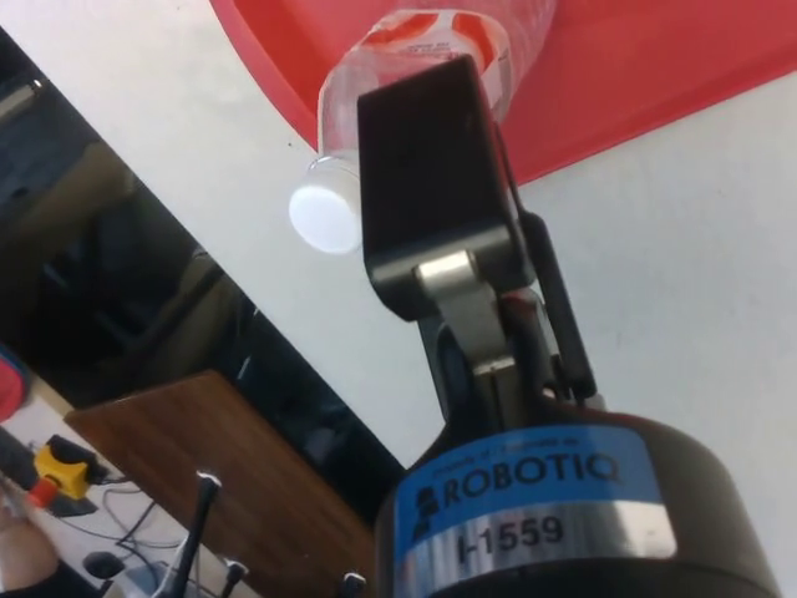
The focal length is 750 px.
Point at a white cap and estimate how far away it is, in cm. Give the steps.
Location: (325, 204)
Opposite edges: (325, 157), (325, 252)
Size in the image = 252 − 157 = 95 px
Real size ≈ 3.4 cm
Depth = focal length × real size / size in the image = 750 × 3.4 / 95 = 26.8 cm
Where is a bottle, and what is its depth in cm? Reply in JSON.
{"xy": [425, 34], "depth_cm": 31.7}
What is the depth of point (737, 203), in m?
0.455
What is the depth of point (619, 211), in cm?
48.9
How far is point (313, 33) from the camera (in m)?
0.484
